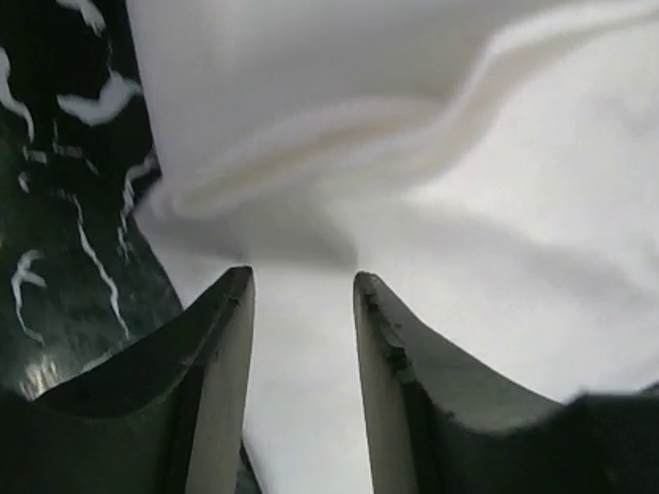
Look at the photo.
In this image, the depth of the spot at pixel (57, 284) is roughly 152 mm.
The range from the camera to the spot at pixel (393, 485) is 81 mm.
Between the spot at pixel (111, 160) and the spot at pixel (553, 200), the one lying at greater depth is the spot at pixel (553, 200).
